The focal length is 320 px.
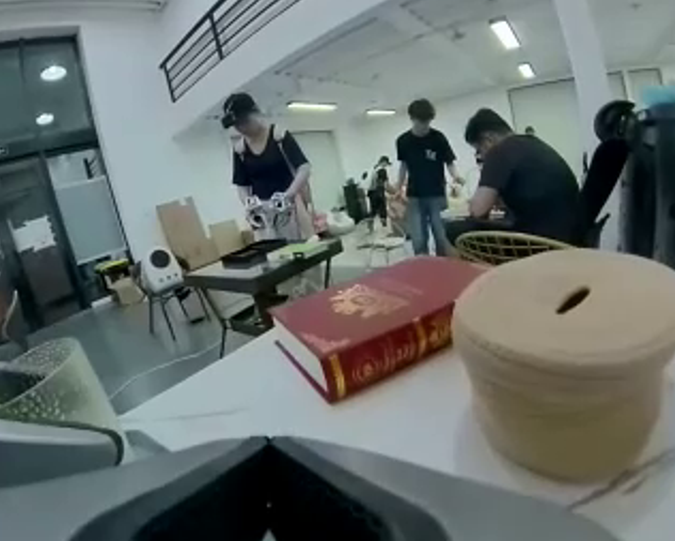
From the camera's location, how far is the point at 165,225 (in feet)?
14.94

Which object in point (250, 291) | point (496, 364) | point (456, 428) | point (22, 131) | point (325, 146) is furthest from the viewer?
point (325, 146)

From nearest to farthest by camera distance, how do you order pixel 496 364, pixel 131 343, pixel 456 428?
pixel 496 364, pixel 456 428, pixel 131 343

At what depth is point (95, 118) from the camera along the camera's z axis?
3.78m

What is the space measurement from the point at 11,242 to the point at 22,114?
6.334 feet

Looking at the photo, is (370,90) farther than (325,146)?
No

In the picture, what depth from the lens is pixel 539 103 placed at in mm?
5198

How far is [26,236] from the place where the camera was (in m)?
3.24

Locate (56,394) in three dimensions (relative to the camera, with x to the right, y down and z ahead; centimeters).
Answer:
(-13.8, 6.3, 11.7)

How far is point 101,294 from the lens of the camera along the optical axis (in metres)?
4.10

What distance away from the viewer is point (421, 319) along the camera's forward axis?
0.33 metres

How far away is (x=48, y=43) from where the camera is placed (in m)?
3.19

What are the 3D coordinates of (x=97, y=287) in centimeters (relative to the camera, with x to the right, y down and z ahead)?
(-361.0, 22.9, 405.5)

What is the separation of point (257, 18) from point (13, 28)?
11.960ft

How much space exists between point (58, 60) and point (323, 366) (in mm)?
6172

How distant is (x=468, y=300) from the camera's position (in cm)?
23.6

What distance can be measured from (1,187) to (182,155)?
287.1 centimetres

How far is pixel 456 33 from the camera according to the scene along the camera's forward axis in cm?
331.9

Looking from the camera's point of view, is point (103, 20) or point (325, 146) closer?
point (103, 20)

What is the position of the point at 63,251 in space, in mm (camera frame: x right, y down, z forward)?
(-3928, -337, 3653)

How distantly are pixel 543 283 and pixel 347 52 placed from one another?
4214 millimetres

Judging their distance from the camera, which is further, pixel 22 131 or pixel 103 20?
pixel 103 20

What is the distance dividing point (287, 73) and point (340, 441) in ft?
14.85
